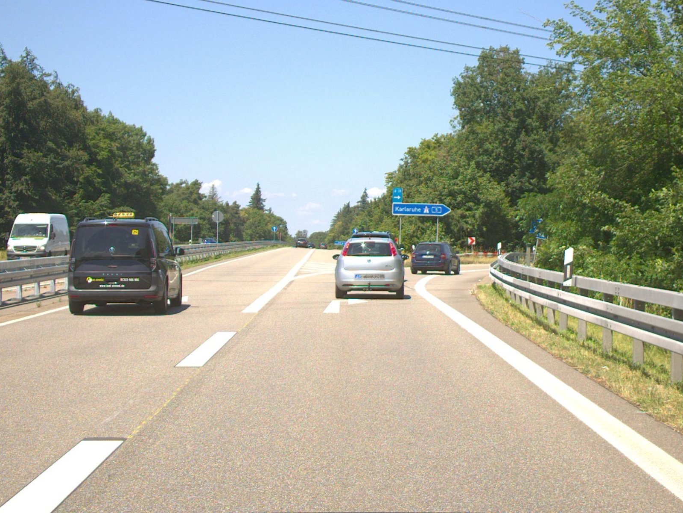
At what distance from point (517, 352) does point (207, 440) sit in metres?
8.70

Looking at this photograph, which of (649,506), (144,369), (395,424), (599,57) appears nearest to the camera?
(649,506)

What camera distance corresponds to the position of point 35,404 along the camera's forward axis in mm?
13062

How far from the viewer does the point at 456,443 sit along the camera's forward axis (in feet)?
35.0

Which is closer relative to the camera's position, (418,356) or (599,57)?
(418,356)

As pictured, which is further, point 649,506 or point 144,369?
point 144,369

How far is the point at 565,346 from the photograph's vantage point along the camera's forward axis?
64.2 feet

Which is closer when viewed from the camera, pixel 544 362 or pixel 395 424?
pixel 395 424

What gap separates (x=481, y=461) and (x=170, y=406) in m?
3.91

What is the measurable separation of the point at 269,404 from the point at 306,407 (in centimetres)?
37

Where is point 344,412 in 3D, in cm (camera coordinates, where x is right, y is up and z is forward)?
(3, -133, 1254)

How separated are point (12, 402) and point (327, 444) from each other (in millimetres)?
4040

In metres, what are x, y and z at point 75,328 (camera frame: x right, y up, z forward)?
(-4.27, -1.15, 23.55)

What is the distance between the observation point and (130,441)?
1069 cm

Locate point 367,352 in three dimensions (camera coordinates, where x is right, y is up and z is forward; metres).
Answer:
(0.34, -1.23, 18.89)

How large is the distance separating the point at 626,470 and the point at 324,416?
347 cm

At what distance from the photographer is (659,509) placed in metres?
8.29

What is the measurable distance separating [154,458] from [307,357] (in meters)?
8.13

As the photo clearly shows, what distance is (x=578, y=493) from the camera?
8652mm

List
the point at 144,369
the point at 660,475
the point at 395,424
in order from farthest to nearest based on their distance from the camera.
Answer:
the point at 144,369 → the point at 395,424 → the point at 660,475

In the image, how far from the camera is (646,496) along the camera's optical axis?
850 centimetres

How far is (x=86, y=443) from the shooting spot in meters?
10.6

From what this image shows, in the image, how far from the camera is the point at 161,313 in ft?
86.1
